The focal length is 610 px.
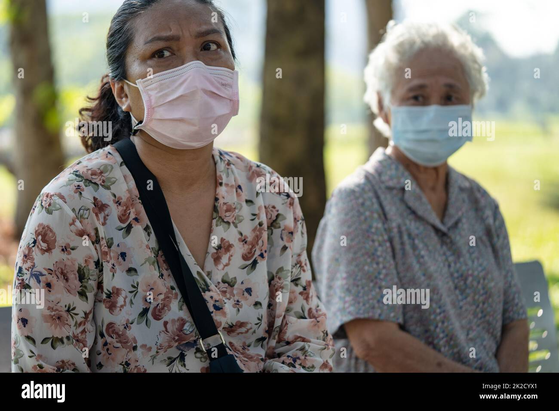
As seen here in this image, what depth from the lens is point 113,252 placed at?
6.72 ft

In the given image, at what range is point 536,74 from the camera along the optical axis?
3723 mm

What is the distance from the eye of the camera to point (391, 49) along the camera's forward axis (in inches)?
122

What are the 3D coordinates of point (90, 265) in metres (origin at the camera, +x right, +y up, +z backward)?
(-0.62, -0.20, -1.99)

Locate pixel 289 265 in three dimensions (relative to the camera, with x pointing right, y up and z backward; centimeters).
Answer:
(4, -24, -237)

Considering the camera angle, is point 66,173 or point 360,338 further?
point 360,338

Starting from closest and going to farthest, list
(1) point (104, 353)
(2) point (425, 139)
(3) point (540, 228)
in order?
(1) point (104, 353)
(2) point (425, 139)
(3) point (540, 228)

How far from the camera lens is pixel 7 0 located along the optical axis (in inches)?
271

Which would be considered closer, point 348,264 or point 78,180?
point 78,180

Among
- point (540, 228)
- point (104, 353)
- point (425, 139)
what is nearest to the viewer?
point (104, 353)

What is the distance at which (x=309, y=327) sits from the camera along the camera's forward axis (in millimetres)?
2377

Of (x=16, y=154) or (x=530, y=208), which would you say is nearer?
(x=16, y=154)

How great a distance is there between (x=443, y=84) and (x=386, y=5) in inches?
104

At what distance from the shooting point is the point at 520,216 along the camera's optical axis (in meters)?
9.63

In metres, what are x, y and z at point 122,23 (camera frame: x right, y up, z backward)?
(-0.58, 0.68, -2.25)

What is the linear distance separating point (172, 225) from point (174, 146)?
290 millimetres

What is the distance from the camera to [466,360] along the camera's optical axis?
2773 mm

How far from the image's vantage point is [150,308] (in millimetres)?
2059

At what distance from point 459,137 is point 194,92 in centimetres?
147

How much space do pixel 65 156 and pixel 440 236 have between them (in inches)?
251

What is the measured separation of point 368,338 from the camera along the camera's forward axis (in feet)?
8.79

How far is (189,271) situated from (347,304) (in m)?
0.87

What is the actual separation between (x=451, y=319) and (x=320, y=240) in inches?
28.0
